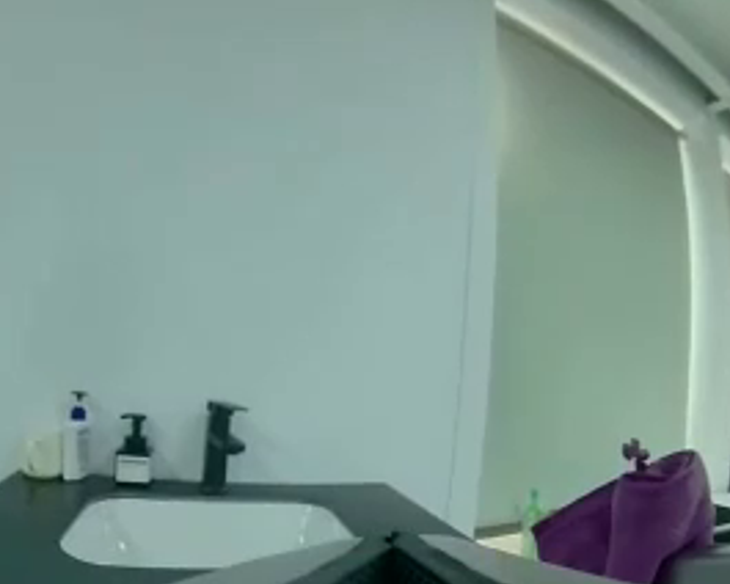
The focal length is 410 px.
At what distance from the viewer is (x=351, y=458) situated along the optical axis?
0.953 m

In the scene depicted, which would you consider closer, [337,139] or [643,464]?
[643,464]

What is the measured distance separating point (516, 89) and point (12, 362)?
1845 mm

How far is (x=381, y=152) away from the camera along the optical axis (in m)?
1.100

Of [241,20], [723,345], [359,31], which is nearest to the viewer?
[241,20]

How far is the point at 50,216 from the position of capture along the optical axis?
777mm

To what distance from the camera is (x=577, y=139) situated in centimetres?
167.2

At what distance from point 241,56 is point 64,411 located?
36.79 inches

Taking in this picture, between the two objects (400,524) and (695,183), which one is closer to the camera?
(400,524)

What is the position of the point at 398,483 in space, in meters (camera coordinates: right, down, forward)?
(0.084, 0.489, 0.991)

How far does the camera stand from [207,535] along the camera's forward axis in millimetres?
658

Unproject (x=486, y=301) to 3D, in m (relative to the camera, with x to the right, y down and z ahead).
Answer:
(0.348, 0.025, 1.169)

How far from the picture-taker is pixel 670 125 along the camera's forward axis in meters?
2.145

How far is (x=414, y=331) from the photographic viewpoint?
1066 mm

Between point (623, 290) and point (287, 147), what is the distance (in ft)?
5.024

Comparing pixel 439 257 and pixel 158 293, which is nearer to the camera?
pixel 158 293

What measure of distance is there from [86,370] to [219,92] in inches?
27.96

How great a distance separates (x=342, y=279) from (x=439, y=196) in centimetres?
38.3

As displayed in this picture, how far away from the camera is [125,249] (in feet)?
2.723

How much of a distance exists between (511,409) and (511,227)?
63.3 centimetres

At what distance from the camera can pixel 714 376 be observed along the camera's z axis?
75.41 inches

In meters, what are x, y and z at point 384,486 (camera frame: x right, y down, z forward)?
(0.046, 0.469, 0.937)

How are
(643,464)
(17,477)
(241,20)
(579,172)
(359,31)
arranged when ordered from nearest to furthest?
(643,464)
(17,477)
(241,20)
(359,31)
(579,172)
